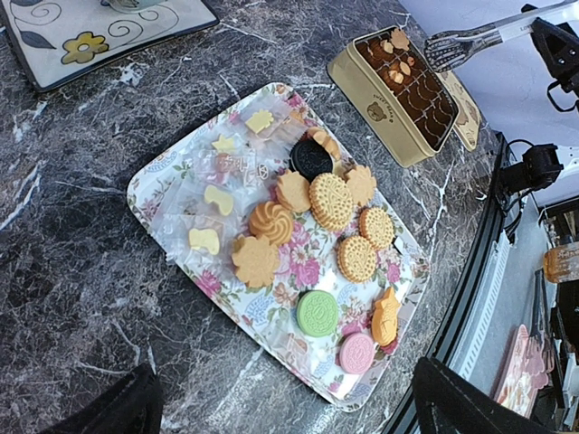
With the green cookie as the goal, is the required motion of the gold tin at <411, 110> to the left or to the right in the image?

left

In the camera's frame, what displacement brings the gold tin at <411, 110> to where the floral tray at <264, 311> is? Give left/right, up/down and forward/back. Use cm.

left: 18.4 cm, down: 22.0 cm, back: 11.1 cm

With the green cookie as the fixed target, is the gold tin at <411, 110> moved down or up in the image?

down

